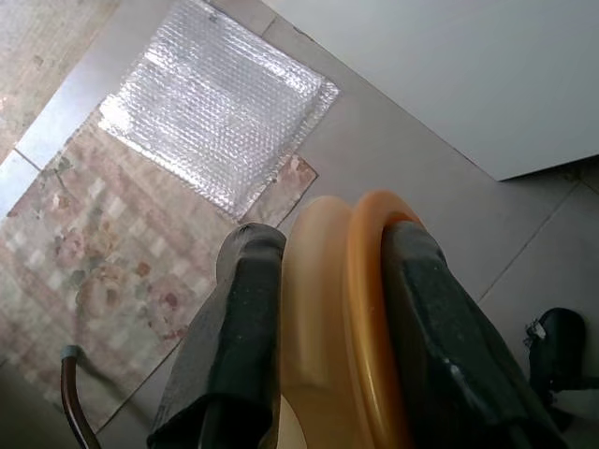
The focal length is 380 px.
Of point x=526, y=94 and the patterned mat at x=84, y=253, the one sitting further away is the patterned mat at x=84, y=253.
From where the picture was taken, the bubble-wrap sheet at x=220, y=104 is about 66.7 centimeters away.
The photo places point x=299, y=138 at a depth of 66.0 centimeters.
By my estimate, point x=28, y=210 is 70.7 centimeters from the camera.
